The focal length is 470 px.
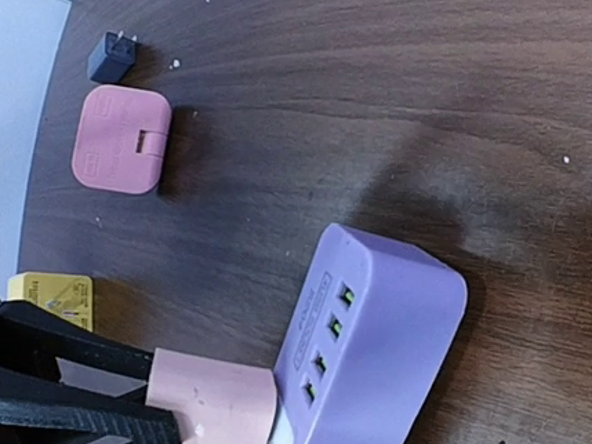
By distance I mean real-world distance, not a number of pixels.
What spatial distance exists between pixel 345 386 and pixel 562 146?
99 millimetres

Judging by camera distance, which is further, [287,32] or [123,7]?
[123,7]

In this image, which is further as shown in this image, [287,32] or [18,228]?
[18,228]

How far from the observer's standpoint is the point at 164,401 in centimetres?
13.5

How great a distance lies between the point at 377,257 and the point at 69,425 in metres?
0.103

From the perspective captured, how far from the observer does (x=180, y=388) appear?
0.137m

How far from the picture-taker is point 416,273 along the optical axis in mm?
122

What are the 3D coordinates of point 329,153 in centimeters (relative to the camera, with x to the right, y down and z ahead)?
(1.4, -2.9, 19.7)

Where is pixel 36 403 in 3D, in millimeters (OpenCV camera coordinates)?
(-76, 52, 115)

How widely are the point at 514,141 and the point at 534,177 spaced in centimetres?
1.5

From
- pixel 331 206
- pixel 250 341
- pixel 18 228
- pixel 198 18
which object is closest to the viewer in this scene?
pixel 331 206

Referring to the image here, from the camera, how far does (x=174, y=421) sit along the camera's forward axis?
133 millimetres

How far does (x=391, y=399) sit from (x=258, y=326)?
0.098 meters

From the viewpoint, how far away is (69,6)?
0.572 meters

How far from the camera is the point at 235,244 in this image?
0.762ft

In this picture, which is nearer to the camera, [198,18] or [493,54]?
[493,54]

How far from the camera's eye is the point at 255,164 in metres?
0.228

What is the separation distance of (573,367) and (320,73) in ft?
0.521

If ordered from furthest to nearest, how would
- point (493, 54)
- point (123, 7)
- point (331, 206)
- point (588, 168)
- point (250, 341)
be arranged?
point (123, 7) → point (250, 341) → point (331, 206) → point (493, 54) → point (588, 168)

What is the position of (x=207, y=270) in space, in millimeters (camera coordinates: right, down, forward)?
(-47, 26, 245)

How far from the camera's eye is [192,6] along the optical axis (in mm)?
301

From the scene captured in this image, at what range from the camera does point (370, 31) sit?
19.0cm

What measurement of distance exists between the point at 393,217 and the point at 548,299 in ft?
0.212
